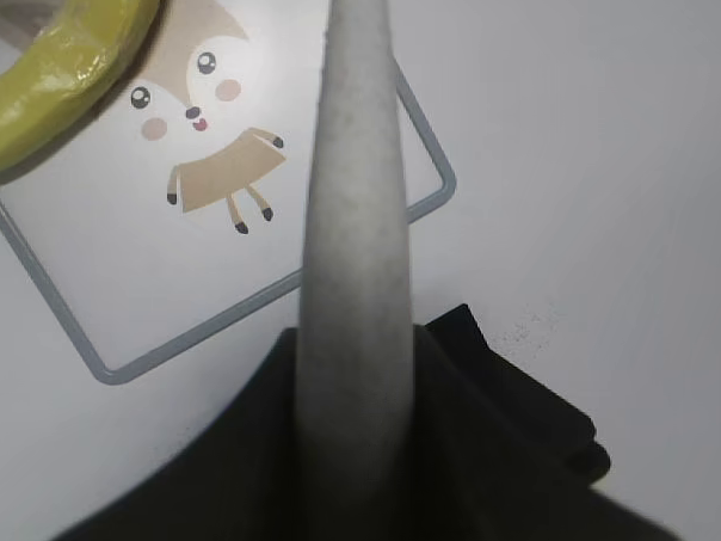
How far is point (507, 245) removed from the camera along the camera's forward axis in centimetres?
33.6

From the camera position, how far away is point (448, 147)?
1.066 ft

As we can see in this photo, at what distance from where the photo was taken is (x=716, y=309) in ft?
1.171

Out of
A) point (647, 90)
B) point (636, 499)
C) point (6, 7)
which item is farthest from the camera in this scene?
point (636, 499)

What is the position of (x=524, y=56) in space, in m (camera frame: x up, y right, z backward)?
(0.119, 0.091, -0.323)

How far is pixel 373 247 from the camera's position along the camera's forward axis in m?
0.092

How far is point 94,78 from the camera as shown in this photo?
0.894 feet

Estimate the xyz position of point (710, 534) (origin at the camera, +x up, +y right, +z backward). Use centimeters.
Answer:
(-16.6, 22.1, -37.6)

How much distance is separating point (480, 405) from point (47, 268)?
283mm

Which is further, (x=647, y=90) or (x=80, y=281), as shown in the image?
(x=647, y=90)

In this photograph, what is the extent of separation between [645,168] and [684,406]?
0.147 m

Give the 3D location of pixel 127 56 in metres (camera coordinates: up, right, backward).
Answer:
(0.102, -0.112, -0.279)

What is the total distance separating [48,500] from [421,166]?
10.75 inches

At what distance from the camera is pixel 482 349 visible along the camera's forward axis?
0.341 metres

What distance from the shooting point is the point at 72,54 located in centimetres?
26.8

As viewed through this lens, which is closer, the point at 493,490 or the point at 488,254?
the point at 493,490

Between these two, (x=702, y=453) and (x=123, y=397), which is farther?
(x=702, y=453)

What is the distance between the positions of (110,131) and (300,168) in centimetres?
9.8

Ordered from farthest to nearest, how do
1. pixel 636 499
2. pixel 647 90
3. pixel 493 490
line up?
pixel 636 499, pixel 647 90, pixel 493 490

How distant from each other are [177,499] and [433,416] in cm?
3.7

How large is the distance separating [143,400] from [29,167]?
0.135 meters

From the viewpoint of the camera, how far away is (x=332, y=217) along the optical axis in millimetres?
93

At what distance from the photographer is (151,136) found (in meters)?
0.303
